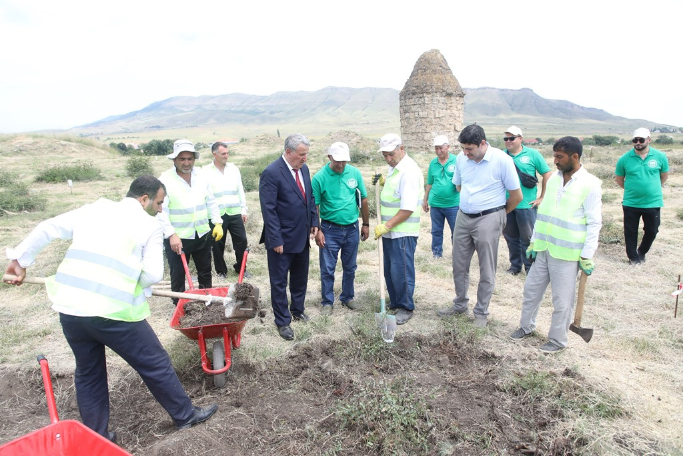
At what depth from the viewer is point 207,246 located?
5.02 m

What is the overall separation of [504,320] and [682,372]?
1.53 metres

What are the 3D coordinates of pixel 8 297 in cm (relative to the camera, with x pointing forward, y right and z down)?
(553, -431, 90)

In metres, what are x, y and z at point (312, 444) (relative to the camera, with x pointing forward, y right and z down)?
(2.79, -0.19, 1.41)

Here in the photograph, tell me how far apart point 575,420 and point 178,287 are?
3900 millimetres

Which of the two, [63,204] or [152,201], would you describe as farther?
[63,204]

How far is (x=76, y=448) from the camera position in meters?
2.20

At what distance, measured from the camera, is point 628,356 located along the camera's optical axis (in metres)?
3.95

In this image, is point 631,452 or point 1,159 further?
point 1,159

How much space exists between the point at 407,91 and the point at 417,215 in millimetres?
16387

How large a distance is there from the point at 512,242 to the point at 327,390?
3.87 metres

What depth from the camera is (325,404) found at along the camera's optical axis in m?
3.22

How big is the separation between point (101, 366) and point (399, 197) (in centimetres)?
296

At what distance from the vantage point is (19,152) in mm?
26953

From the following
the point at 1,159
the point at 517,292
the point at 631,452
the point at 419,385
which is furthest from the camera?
the point at 1,159

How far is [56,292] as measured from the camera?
2580mm

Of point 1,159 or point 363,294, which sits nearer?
point 363,294

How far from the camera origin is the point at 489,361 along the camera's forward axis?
12.2 ft

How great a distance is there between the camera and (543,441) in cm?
279

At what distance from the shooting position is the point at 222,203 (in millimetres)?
5762

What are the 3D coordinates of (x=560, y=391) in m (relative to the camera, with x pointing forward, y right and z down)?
(3.23, 1.65, 1.23)

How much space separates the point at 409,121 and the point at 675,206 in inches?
456

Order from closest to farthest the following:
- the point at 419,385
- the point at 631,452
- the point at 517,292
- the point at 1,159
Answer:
the point at 631,452 → the point at 419,385 → the point at 517,292 → the point at 1,159
